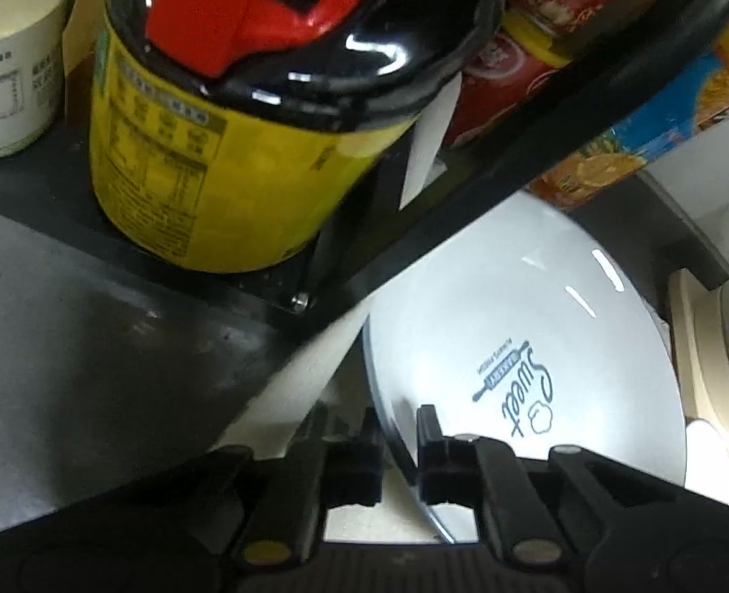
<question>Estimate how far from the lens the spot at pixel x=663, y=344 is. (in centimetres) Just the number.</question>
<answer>22.5</answer>
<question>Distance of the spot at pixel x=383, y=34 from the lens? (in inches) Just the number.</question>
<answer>3.4</answer>
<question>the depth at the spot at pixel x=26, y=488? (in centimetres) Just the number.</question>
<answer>11.7</answer>
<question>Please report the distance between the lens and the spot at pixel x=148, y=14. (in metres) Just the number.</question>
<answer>0.070</answer>
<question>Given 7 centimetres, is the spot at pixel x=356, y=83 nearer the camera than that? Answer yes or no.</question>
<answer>No.</answer>
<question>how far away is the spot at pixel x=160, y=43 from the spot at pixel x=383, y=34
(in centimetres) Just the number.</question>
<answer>4.6</answer>
